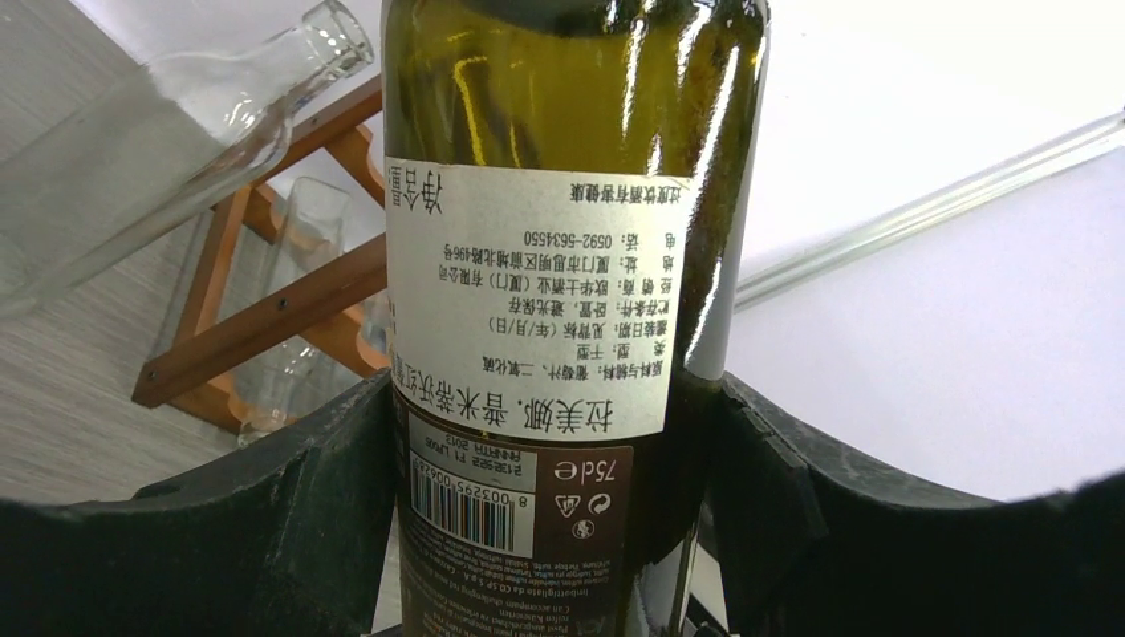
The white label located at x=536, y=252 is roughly 5.4 cm across.
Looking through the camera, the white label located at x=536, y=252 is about 9.3 cm away.
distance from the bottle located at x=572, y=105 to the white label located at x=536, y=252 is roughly 2.3 cm
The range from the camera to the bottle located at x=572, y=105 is 8.7 cm.
